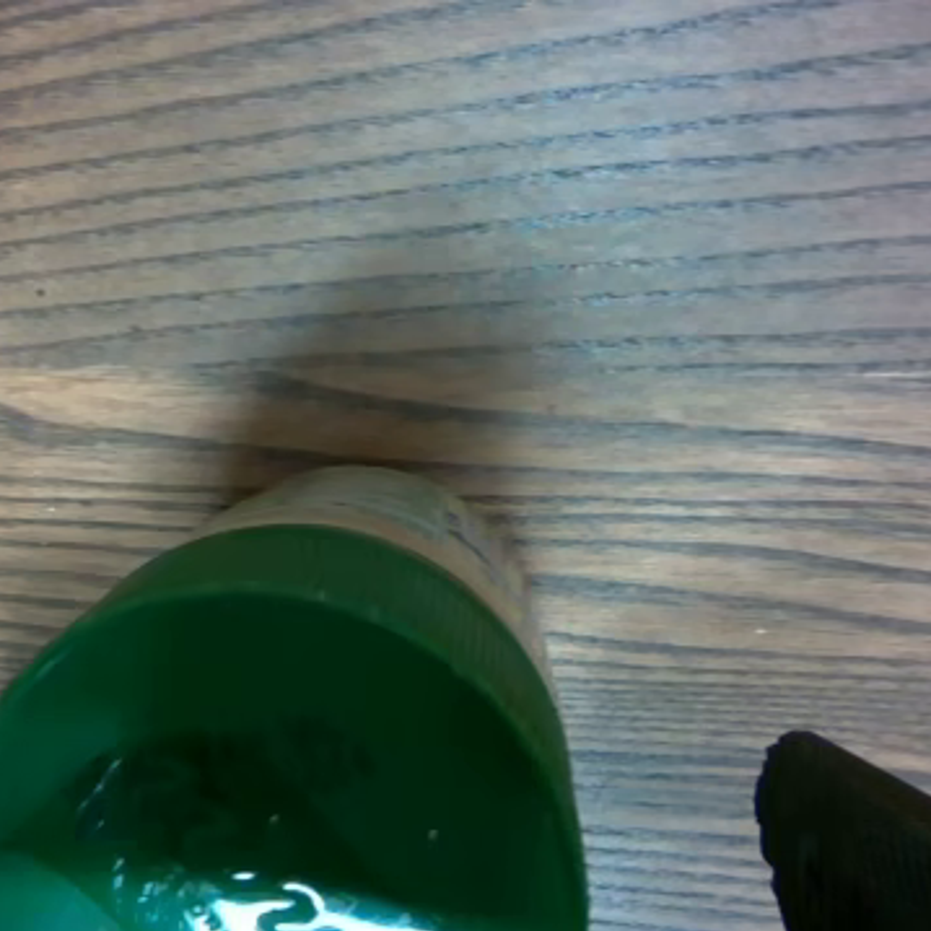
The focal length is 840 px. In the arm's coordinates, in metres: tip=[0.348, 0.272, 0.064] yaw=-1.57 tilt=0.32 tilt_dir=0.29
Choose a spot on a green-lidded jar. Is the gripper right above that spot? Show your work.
Green-lidded jar: pixel (276, 755)
Going straight down, the gripper lands at: (355, 772)
Offset right in the image ≈ -0.007 m
Offset up in the image ≈ 0.008 m
Image right, in the arm's axes = (cos(yaw), sin(yaw)) = (cos(-1.57), sin(-1.57)) = (0.001, -1.000)
Image up, in the arm's axes = (-sin(yaw), cos(yaw)) = (1.000, 0.001)
Move = offset right × image right + offset up × image up = -0.007 × (0.001, -1.000) + 0.008 × (1.000, 0.001) = (0.008, 0.007) m
Goal = tip + move = (0.348, 0.272) + (0.008, 0.007) = (0.356, 0.279) m
Length of the move = √(0.008² + 0.007²) = 0.011 m
Lined up (within 0.02 m)? 0.011 < 0.02, so yes
